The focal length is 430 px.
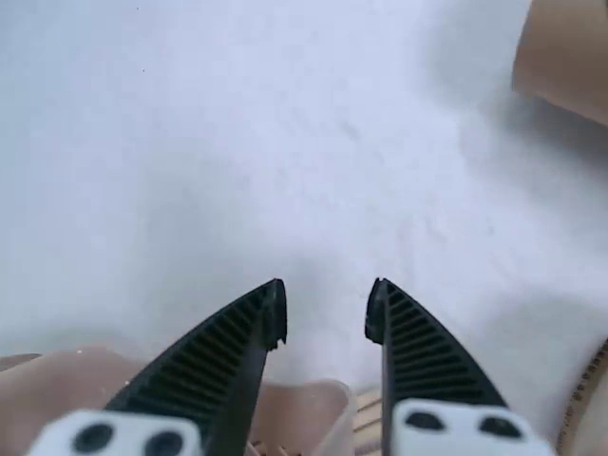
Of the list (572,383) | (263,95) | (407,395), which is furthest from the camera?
(263,95)

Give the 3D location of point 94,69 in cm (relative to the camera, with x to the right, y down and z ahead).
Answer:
(-12.6, -9.1, 24.7)

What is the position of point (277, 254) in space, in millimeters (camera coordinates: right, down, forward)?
(-17, 12, 201)

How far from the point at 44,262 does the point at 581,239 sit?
281mm

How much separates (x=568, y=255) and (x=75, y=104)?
264mm

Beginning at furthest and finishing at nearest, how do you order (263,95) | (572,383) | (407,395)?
(263,95), (572,383), (407,395)

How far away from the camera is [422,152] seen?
17.7 centimetres

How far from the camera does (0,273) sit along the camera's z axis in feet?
0.904

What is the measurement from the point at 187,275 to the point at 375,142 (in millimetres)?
116

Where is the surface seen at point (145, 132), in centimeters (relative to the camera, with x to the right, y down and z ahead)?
(-9.1, -5.2, 23.2)

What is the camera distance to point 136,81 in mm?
235

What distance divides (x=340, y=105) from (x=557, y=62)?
0.090m

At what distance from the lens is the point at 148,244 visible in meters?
0.231

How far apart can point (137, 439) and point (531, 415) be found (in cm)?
14.4

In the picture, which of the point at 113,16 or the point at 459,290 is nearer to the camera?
the point at 459,290

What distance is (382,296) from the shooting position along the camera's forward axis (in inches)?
4.81

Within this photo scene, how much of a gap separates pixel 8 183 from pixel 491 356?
29.4 cm

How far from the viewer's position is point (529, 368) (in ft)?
0.522

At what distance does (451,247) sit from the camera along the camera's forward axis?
0.562ft

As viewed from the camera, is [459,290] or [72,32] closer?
[459,290]

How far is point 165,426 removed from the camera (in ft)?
0.245

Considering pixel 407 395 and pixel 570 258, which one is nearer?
pixel 407 395

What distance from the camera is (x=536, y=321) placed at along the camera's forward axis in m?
0.159
